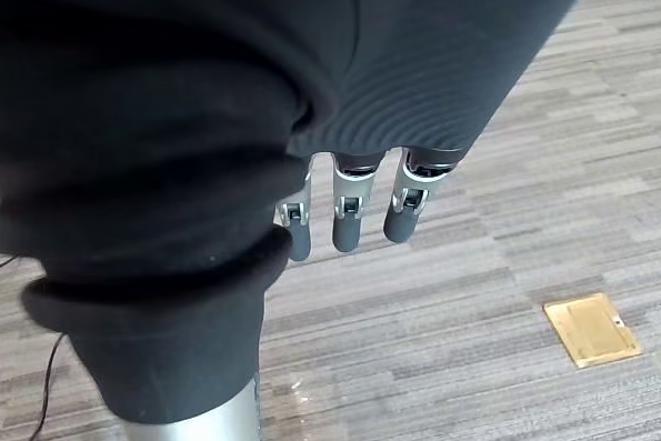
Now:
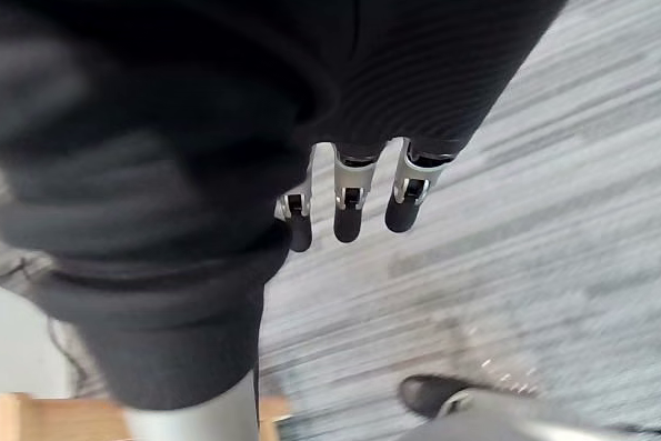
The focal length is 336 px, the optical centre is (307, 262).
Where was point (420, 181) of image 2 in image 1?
on the gripper
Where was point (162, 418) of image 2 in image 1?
moved
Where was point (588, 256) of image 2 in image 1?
[399, 342]
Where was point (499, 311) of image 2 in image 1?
[325, 383]
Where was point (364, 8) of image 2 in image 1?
on the gripper
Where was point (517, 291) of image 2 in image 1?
[342, 366]
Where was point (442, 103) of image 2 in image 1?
on the gripper
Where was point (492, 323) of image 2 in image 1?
[318, 394]
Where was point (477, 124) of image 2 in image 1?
on the gripper
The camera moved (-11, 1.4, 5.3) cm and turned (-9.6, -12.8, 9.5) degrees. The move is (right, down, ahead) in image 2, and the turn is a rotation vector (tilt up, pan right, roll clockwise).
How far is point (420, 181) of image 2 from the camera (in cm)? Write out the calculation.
In image 1: it moves with the camera, so can't triangulate
Depth ~ 14.3 cm
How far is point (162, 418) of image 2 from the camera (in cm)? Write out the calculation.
In image 1: it moved, so can't triangulate
Depth ~ 6.3 cm
